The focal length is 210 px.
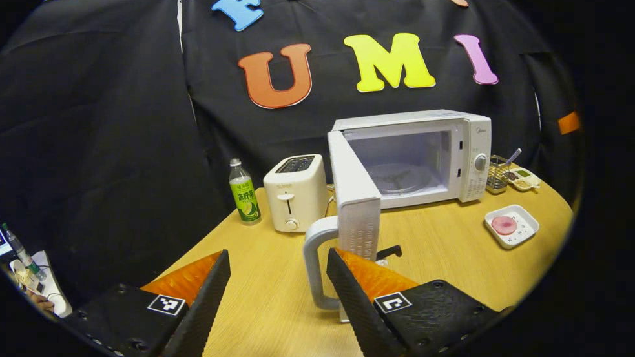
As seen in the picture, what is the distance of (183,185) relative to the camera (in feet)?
2.236

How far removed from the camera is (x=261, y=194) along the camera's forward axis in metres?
0.714

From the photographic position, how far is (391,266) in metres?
0.318

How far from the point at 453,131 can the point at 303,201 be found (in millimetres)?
390

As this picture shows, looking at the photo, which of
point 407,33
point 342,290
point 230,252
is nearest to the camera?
point 342,290

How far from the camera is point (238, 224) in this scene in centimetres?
52.2

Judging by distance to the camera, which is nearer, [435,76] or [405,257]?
[405,257]

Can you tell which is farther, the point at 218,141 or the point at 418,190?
the point at 218,141

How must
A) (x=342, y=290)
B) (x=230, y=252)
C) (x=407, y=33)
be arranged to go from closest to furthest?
(x=342, y=290) → (x=230, y=252) → (x=407, y=33)

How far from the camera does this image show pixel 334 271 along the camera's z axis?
0.131m

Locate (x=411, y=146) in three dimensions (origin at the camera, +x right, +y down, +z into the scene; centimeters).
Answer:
(29.7, -10.5, 59.1)

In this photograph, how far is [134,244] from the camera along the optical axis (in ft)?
1.680

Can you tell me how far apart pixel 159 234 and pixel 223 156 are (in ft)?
1.520

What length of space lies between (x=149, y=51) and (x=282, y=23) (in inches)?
22.28

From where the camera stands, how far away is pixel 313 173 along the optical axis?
0.438 m

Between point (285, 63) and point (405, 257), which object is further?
point (285, 63)

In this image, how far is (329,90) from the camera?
71.4cm

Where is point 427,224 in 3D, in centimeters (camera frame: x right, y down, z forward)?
(25.4, 12.1, 41.2)

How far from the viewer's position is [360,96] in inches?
28.08

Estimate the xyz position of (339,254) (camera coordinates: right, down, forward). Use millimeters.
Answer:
(17, 61, 137)

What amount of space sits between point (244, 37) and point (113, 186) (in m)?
0.850

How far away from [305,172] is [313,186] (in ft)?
0.130

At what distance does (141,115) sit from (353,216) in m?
0.786
